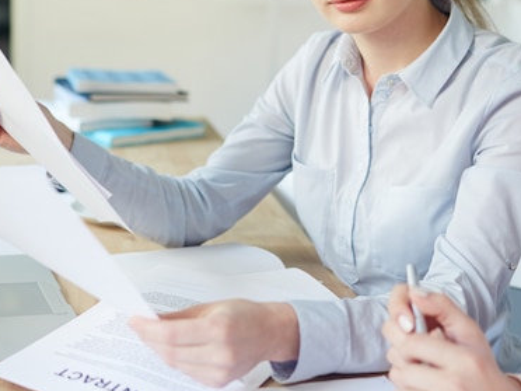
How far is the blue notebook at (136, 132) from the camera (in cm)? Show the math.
Edges: (86, 138), (206, 124)
Physical size ≈ 28.8 cm
Size in the image = sqrt((206 - 86)^2 + (138 - 124)^2) = 121 px
Focal length ≈ 970 px
Depth = focal length * physical size / size in the image = 970 * 28.8 / 121 = 230.9 cm
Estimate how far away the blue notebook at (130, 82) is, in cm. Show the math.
Edges: (67, 80), (176, 82)
Physical size ≈ 26.4 cm
Size in the image = sqrt((176 - 67)^2 + (82 - 80)^2) = 109 px
Depth = focal length * physical size / size in the image = 970 * 26.4 / 109 = 234.9 cm
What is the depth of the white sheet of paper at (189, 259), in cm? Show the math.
Edges: (119, 266), (276, 256)
Physical size ≈ 21.7 cm
Size in the image = sqrt((276 - 119)^2 + (266 - 256)^2) = 157 px
Depth = focal length * physical size / size in the image = 970 * 21.7 / 157 = 134.1 cm
